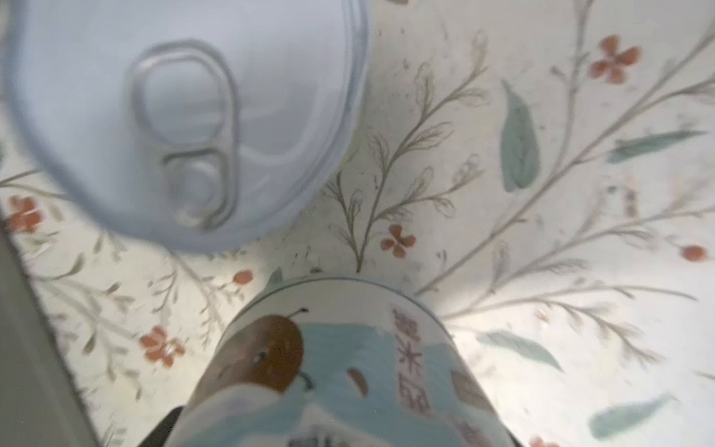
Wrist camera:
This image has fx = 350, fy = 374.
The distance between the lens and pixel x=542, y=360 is 140 mm.
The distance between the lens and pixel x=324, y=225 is 132 mm.
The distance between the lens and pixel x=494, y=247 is 132 mm.
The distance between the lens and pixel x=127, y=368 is 147 mm.
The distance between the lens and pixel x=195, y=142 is 68 mm.
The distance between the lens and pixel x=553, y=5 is 116 mm.
